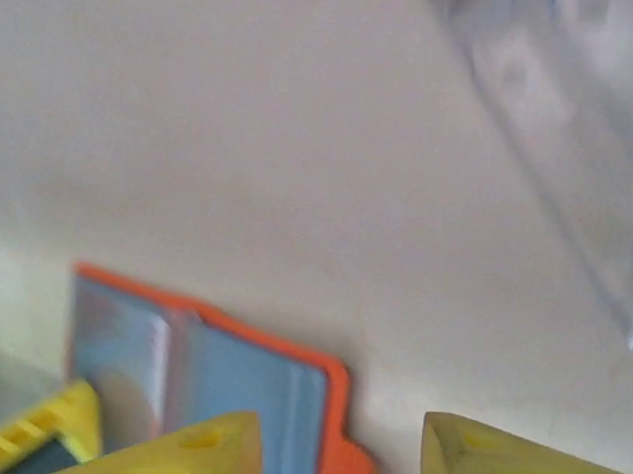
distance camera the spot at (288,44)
19.9cm
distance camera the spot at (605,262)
16.3cm
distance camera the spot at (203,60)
21.6cm
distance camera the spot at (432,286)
18.8cm
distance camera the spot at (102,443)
27.3cm
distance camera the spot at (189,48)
21.8cm
